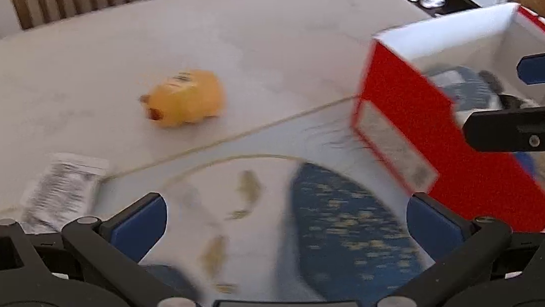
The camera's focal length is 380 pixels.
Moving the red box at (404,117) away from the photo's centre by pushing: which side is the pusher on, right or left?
left
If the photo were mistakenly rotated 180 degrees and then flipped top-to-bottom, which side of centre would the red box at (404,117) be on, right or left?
left
